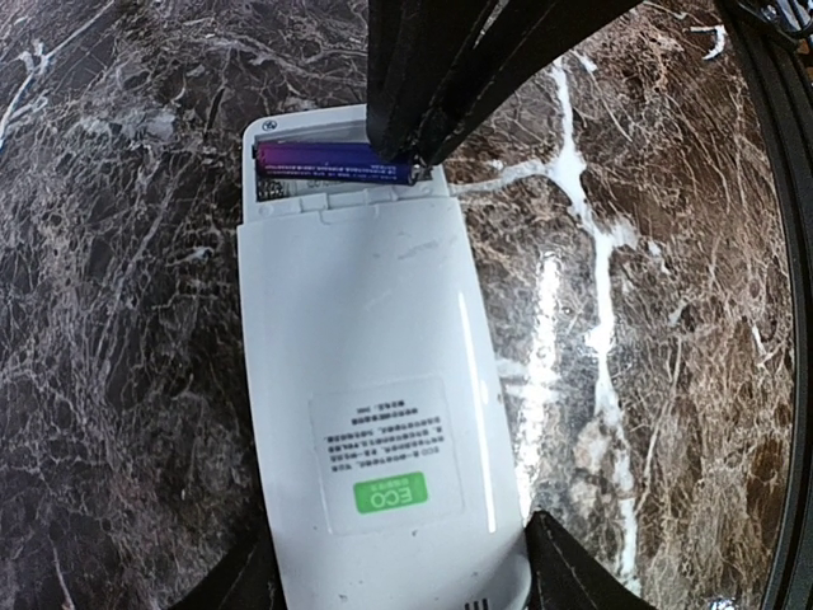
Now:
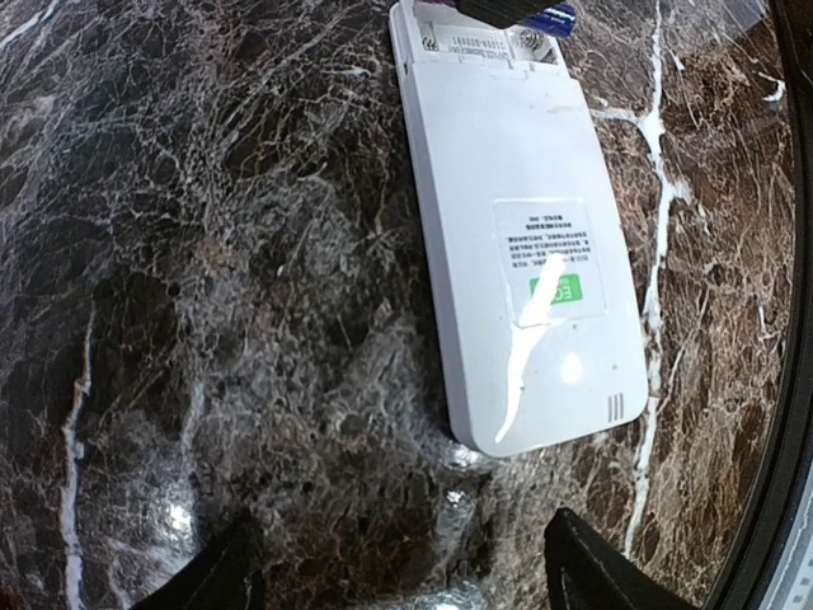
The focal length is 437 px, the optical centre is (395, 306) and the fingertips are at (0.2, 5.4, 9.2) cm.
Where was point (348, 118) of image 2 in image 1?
[202, 315]
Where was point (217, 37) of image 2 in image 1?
[69, 255]
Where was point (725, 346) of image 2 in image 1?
[715, 398]
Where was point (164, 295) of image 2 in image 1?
[100, 531]
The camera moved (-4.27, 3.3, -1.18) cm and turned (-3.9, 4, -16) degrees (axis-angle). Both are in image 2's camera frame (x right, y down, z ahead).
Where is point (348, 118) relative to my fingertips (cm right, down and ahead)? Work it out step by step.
In image 1: (202, 315)
Lens distortion: small
Corrected for the turn = (202, 315) rotated by (3.9, -4, 16) degrees = (173, 225)
Parallax in x = 173 - 348 = -175 px
Pixels from centre = 173 - 395 = -222 px
Depth = (focal length * move right - pixels from centre * move ahead) / parallax = (437 * (-4.27) - (-222) * (-1.18)) / (-175) = (-1865.99 - 261.96) / (-175) = -2127.95 / (-175) = 12.2 cm
Right of the camera ≈ -1.4 cm
Down from the camera ≈ -5.6 cm
From the fingertips = (right, down, depth) - fingertips = (-1.4, -5.6, 12.2) - (0.2, 5.4, 9.2) = (-1.6, -11.0, 3.0) cm
Is that point where the fingertips would close? no
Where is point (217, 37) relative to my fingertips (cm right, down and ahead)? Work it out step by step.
In image 1: (69, 255)
Lens distortion: too large to triangulate
Depth ≈ 11.0 cm
Right of the camera ≈ -5.5 cm
Down from the camera ≈ -8.4 cm
From the fingertips = (right, down, depth) - fingertips = (-5.5, -8.4, 11.0) - (0.2, 5.4, 9.2) = (-5.7, -13.8, 1.8) cm
Is that point where the fingertips would close? no
